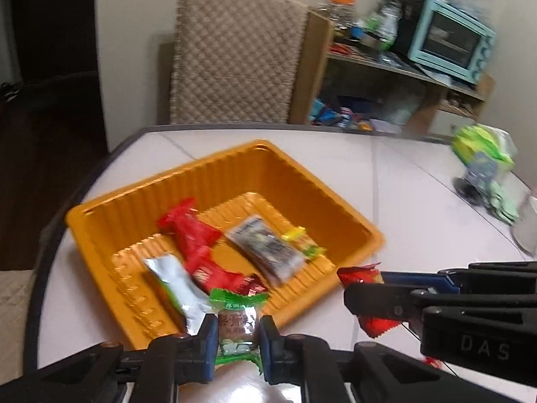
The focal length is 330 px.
**Question:** If a point cloud filter discards everything beyond a cutoff distance, which of the green-wrapped sweet @ (235, 315) or the dark filling could survive while the other is cut?
A. the dark filling
B. the green-wrapped sweet
**Answer:** B.

**Question:** On a mirror-reversed display of this view, which side of the silver packet @ (179, 292) would the small yellow-green sweet @ (302, 241) show up on, left or right?
A. right
B. left
**Answer:** B.

**Question:** If the small yellow-green sweet @ (302, 241) were moved slightly rightward in the frame, would it get farther from the silver packet @ (179, 292) in the image?
A. no
B. yes
**Answer:** B.

**Question:** If a flash went off at the camera, which object would its light reach last, the dark filling or the green-wrapped sweet @ (235, 315)?
A. the dark filling
B. the green-wrapped sweet
**Answer:** A.

